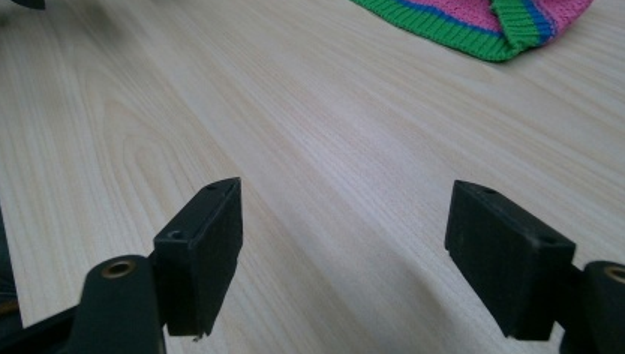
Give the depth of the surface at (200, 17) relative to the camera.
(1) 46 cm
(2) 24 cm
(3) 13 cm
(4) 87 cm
2
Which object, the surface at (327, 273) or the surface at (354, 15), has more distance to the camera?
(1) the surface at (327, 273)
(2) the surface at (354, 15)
2
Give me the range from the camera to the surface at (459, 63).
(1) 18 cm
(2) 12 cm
1
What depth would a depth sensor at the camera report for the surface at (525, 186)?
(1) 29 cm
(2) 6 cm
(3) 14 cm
3
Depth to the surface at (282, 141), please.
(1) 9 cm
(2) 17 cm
2
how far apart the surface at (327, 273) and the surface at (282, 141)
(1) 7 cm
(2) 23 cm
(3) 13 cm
1
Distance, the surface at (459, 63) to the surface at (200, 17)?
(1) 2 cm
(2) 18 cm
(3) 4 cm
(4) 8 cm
2
